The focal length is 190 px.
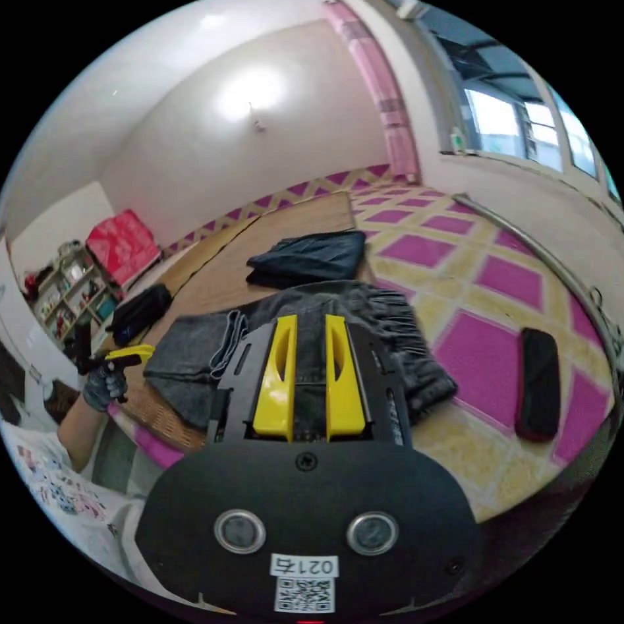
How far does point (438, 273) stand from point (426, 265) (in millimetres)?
50

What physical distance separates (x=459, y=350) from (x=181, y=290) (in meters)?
1.182

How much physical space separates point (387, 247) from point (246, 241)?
0.966 m

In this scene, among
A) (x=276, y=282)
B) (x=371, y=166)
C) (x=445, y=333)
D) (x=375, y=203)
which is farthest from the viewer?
(x=371, y=166)

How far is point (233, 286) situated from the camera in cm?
69.6

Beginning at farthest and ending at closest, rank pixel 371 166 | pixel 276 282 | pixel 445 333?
pixel 371 166, pixel 276 282, pixel 445 333

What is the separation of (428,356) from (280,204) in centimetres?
218.5

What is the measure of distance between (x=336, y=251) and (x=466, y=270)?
1.222 ft

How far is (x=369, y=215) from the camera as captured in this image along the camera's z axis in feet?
2.941

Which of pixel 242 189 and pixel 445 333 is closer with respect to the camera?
pixel 445 333

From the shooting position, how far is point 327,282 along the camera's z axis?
41.8 cm

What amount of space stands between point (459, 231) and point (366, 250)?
0.397 meters

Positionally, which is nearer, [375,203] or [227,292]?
[227,292]

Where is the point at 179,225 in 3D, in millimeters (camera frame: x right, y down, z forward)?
(-1907, -1267, 2153)

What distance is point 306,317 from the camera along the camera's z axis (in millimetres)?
386

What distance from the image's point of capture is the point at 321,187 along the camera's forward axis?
5.754ft

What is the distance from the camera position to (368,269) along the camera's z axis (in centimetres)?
50.4

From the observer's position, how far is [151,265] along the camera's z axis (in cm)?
227.3

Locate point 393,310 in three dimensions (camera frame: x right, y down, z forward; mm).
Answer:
(145, -3, 315)

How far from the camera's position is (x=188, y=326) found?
0.574 m

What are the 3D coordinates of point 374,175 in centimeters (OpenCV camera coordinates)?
(64.2, -140.9, 158.3)

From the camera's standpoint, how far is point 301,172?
1.661 m

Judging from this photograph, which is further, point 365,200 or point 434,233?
point 365,200
